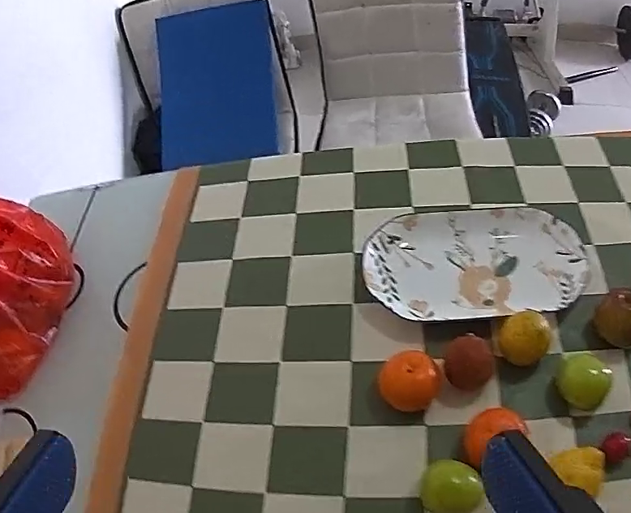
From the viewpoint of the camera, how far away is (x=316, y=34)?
48.21 inches

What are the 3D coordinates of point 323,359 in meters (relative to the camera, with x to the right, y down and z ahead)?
(0.009, 0.114, 0.540)

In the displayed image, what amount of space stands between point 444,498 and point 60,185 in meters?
0.916

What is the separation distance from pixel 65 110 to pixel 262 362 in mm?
757

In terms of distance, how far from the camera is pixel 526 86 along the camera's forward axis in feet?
6.504

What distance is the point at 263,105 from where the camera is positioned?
45.36 inches

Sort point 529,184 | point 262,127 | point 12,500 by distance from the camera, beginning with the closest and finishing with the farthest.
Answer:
1. point 12,500
2. point 529,184
3. point 262,127

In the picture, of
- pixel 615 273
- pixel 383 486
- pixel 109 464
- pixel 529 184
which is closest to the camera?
pixel 383 486

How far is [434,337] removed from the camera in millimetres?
536

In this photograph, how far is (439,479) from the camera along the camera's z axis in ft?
1.305

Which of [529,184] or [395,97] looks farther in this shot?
[395,97]

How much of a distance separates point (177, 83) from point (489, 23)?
1467 mm

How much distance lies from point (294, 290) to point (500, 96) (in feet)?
4.731

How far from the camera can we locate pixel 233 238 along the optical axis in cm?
67.5

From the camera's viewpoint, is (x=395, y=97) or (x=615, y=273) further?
(x=395, y=97)

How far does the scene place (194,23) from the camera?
3.702ft

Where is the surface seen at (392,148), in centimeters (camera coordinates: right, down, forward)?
(11.7, -16.3, 73.7)

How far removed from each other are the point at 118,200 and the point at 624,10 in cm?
252.6

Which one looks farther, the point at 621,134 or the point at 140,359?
the point at 621,134

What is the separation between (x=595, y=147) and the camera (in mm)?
683

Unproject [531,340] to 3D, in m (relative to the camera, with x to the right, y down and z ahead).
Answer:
(0.218, 0.081, 0.462)

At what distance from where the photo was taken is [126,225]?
2.400ft

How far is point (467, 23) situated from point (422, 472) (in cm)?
201.5
